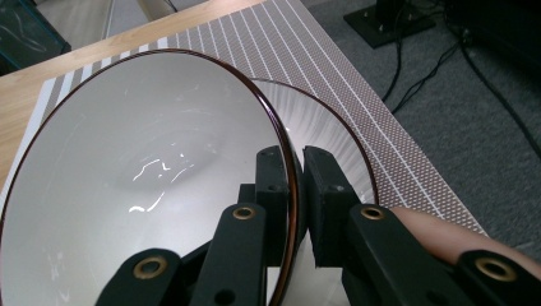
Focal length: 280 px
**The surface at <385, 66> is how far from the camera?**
116.3 cm

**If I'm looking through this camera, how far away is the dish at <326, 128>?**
16.3 cm

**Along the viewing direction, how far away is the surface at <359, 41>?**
129.7 cm

